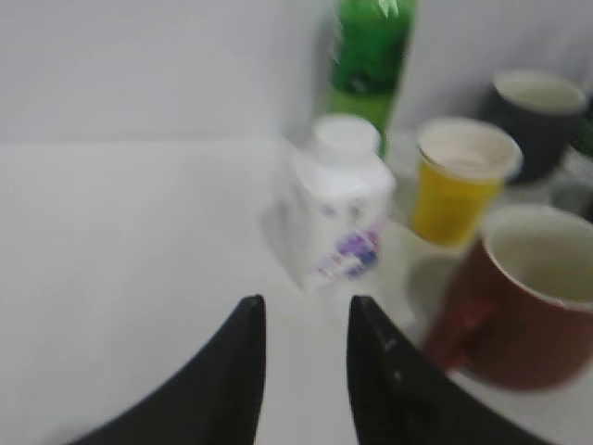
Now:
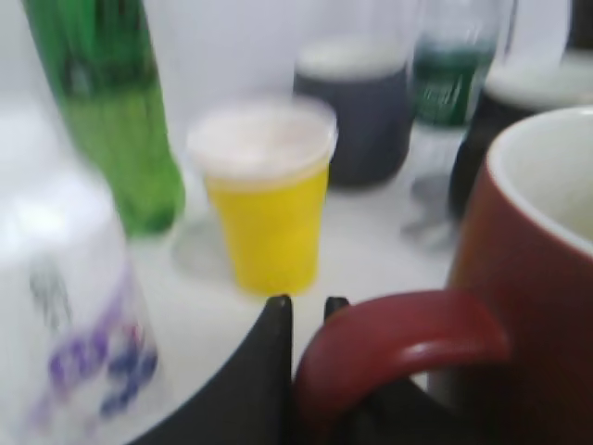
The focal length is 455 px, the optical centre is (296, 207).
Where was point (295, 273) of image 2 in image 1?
[459, 233]
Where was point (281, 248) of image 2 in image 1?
[457, 216]
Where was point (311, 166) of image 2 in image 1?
[495, 172]
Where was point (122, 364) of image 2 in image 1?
[363, 255]
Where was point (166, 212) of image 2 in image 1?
hidden
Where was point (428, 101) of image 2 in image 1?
[588, 133]
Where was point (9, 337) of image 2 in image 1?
[331, 227]
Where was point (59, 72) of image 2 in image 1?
[346, 75]
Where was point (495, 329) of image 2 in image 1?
on the gripper
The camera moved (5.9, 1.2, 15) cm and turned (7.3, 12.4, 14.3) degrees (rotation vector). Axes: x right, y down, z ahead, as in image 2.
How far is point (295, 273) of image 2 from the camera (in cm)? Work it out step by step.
Same point in image 1: (459, 233)
Lens distortion: small
Corrected for the turn = (459, 233) rotated by (-7.3, -12.4, -14.3) degrees = (365, 261)
Shift in x = 365 − 295 = 70 px
Pixels from centre = 365 − 296 = 69 px
Depth = (focal length × move right − pixels from centre × move ahead) ÷ shift = (455 × 5.9 − 69 × 15) ÷ 70 = (2684.5 − 1035) ÷ 70 = 1649.5 ÷ 70 = 23.6 cm
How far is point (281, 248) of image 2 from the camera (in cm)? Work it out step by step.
Same point in image 1: (457, 216)
Lens distortion: small
Corrected for the turn = (457, 216) rotated by (-7.3, -12.4, -14.3) degrees = (358, 246)
Shift in x = 358 − 281 = 77 px
Pixels from centre = 358 − 296 = 62 px
Depth = (focal length × move right − pixels from centre × move ahead) ÷ shift = (455 × 5.9 − 62 × 15) ÷ 77 = (2684.5 − 930) ÷ 77 = 1754.5 ÷ 77 = 22.8 cm
